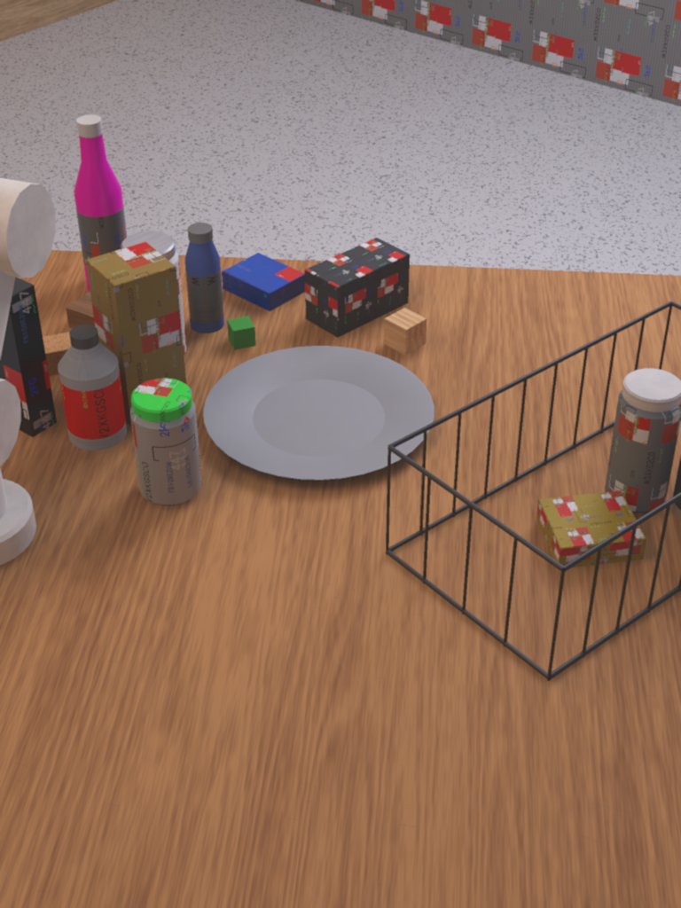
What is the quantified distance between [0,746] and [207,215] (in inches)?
94.89

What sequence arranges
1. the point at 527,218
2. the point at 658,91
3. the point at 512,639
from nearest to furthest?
1. the point at 512,639
2. the point at 527,218
3. the point at 658,91

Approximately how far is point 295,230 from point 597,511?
2.11 meters

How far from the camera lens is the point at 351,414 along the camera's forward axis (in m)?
1.50

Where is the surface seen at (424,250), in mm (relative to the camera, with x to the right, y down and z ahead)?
(205, -498, 3221)

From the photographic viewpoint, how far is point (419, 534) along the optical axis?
1.34 meters

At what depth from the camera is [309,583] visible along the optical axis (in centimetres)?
128.6

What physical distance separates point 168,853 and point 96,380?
551 millimetres

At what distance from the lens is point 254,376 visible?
1.55 meters

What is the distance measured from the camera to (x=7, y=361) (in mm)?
1429

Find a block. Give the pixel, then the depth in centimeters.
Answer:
(404, 331), 158.8 centimeters

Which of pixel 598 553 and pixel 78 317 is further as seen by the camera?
pixel 78 317

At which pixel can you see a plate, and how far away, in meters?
[317, 411], 1.507 meters

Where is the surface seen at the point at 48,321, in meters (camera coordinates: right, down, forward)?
(-0.371, -0.169, 1.674)

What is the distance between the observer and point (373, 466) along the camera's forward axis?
1.41 meters

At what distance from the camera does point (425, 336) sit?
1620 mm

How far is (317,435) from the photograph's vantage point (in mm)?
1471

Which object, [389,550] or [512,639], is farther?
[389,550]

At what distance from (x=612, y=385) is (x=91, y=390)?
23.83 inches
